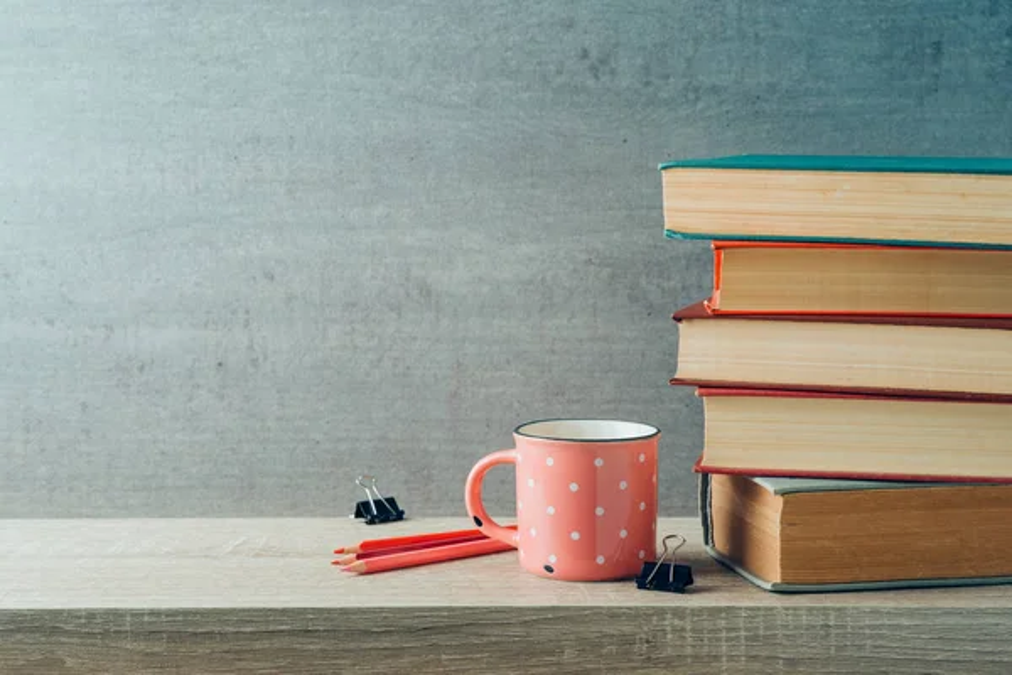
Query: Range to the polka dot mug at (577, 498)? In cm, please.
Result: 90.9 centimeters
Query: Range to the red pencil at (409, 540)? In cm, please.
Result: 97.9 centimeters
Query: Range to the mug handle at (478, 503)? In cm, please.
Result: 95.3 centimeters
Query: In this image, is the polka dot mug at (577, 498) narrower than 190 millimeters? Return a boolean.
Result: true
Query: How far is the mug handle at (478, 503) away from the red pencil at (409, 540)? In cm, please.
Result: 5.5 centimeters
